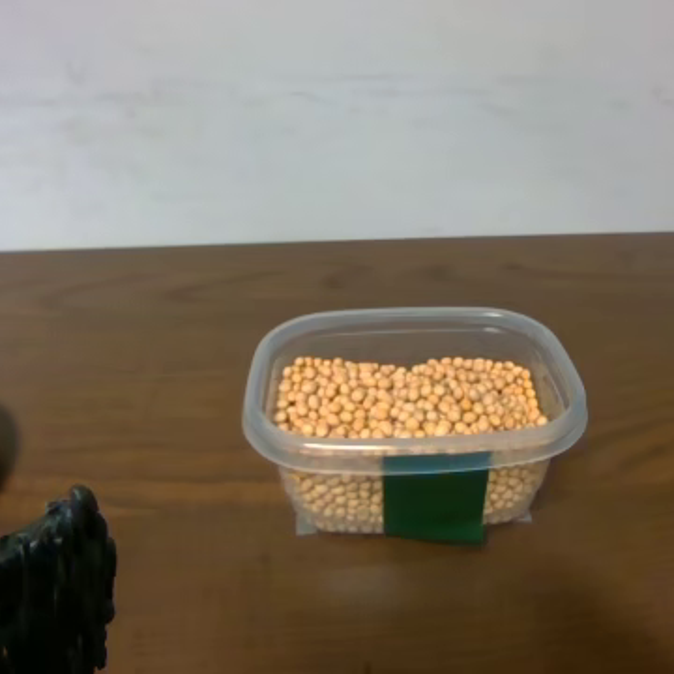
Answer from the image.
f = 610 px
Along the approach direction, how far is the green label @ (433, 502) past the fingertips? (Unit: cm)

14.8

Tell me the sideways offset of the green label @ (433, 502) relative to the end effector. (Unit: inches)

0.6 right

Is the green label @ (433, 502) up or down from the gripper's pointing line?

down

